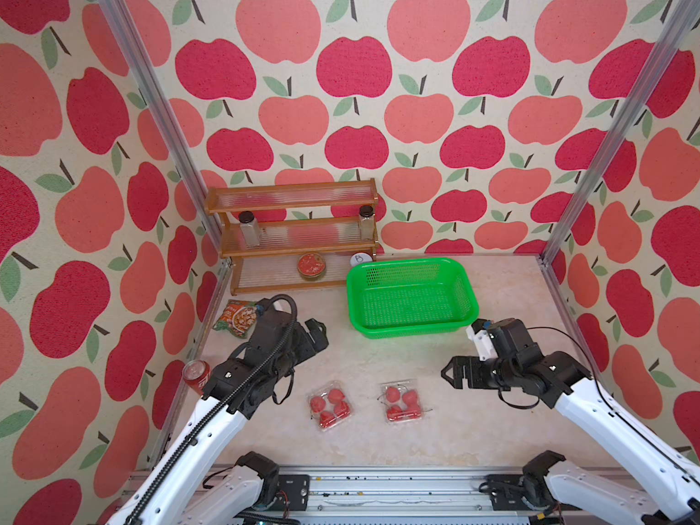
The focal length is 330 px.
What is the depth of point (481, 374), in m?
0.68
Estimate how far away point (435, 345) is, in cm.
100.0
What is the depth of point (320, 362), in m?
0.96
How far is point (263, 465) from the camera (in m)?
0.67
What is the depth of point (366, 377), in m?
0.94
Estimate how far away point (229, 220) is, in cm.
109.7
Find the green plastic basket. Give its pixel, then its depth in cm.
(387, 299), 111.0 cm
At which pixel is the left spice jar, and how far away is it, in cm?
(249, 227), 98.9 cm
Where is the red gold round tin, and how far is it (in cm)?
(311, 265), 114.8 cm
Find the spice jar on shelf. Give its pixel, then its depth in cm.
(366, 224), 101.8 cm
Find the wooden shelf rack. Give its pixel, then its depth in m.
(280, 237), 1.168 m
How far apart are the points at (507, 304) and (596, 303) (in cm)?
24.7
